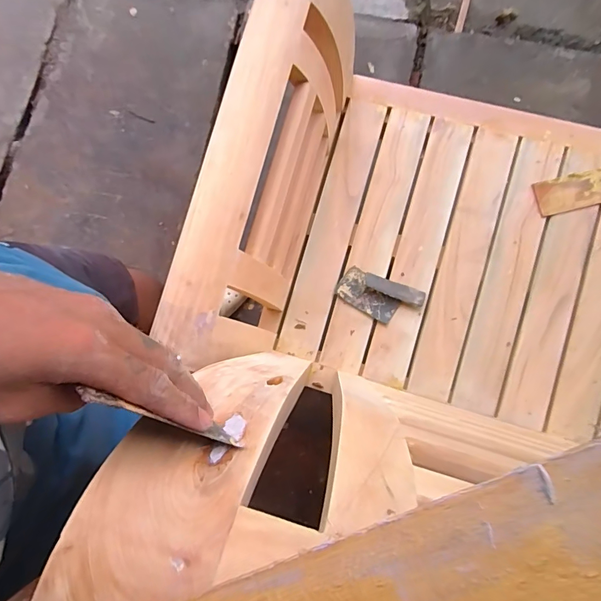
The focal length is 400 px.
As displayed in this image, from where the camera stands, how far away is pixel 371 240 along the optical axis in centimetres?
76.8

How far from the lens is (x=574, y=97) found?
1240mm

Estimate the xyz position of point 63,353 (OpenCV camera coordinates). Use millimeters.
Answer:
(-100, 23, 167)

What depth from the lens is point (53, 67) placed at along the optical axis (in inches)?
51.93

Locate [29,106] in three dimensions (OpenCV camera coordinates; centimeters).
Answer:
(-86.5, -61.8, 129.0)

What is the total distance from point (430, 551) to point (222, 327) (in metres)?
0.419

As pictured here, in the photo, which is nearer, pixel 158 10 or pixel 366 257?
pixel 366 257

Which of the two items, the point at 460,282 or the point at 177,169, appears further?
the point at 177,169

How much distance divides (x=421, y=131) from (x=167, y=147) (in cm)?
80.7

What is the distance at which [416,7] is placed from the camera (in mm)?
1296

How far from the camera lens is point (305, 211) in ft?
2.390

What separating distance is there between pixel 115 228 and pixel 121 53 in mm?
585

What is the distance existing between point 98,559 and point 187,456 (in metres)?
0.062

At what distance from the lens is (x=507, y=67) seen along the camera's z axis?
123.6cm

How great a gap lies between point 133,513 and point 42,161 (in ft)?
4.643

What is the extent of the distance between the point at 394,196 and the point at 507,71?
0.796 meters

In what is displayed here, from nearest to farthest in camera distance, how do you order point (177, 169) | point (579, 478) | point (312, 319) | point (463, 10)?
point (579, 478) → point (312, 319) → point (177, 169) → point (463, 10)

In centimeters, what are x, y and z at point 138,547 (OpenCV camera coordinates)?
(-7.8, 11.9, 18.8)

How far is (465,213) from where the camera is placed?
2.510 feet

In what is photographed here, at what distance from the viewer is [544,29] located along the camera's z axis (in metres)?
1.427

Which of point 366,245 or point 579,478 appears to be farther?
point 366,245

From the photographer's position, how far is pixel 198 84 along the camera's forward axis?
128.3cm

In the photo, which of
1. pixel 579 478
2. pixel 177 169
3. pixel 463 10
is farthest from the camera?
pixel 463 10
